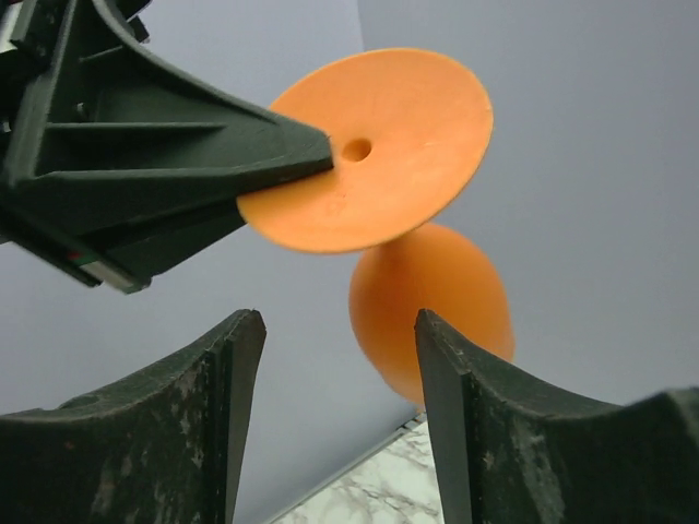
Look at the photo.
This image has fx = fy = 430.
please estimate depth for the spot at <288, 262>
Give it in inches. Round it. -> 26
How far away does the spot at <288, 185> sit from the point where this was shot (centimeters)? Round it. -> 13
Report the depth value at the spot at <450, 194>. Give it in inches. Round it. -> 4
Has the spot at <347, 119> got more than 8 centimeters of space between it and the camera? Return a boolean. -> true
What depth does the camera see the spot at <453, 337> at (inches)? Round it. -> 4
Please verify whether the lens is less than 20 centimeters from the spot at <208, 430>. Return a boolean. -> true
